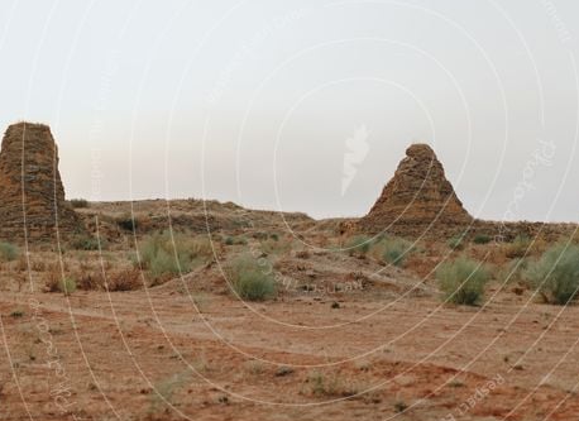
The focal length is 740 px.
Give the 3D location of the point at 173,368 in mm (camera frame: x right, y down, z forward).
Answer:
(-1542, 2124, 10197)

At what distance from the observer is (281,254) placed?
2215 cm

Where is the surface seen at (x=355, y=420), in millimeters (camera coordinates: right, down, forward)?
(691, 2170, 7685)

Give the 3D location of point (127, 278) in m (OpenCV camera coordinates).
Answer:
(-4.18, 1.77, 19.72)

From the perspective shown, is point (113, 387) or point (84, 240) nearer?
point (113, 387)

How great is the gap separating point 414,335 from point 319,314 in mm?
3159

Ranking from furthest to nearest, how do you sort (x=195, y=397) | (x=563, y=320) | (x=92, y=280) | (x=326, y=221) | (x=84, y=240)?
(x=326, y=221)
(x=84, y=240)
(x=92, y=280)
(x=563, y=320)
(x=195, y=397)

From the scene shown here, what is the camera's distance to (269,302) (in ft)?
54.6

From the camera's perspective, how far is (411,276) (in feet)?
71.1

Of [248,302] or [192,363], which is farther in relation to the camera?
[248,302]

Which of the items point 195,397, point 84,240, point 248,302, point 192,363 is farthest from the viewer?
point 84,240

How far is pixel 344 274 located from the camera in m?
19.2

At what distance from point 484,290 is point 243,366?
10445 mm

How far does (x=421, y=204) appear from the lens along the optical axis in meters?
37.7

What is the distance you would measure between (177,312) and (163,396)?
253 inches

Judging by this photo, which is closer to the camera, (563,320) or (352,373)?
(352,373)

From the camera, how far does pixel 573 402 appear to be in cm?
794

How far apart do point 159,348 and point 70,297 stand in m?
6.53

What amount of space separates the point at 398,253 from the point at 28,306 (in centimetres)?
1398

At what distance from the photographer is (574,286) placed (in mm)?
16671

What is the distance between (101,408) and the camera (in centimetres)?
829

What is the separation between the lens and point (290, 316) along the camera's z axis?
48.5 feet

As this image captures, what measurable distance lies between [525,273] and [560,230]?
28.2 meters
